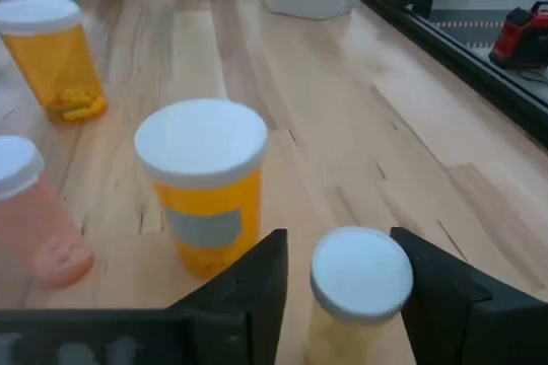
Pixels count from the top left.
* **TCP correction for the wide bottle at pixel <201, 152>:** left: 0.043m / up: 0.026m
* **L/R offset to the narrow bottle at pixel <361, 273>:** right: 0.006m
* **fingertips to the wide bottle at pixel <201, 152> along approach axis:** 0.011m
